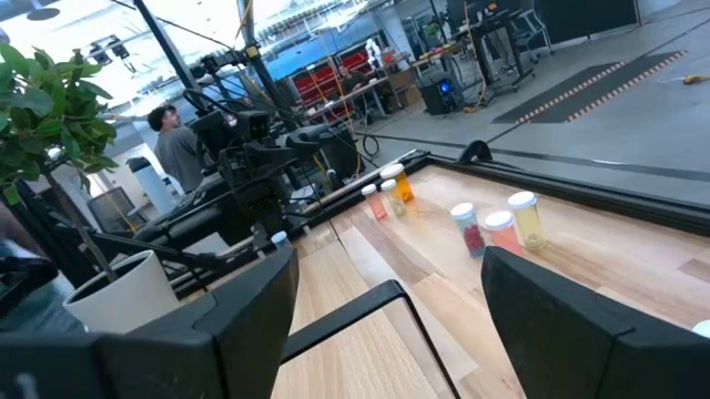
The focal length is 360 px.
fingertip-to-small medicine bottle at <524, 200> distance: 0.32 m
the pink bottle at <499, 221> approach depth from the jaw tips: 0.24 m
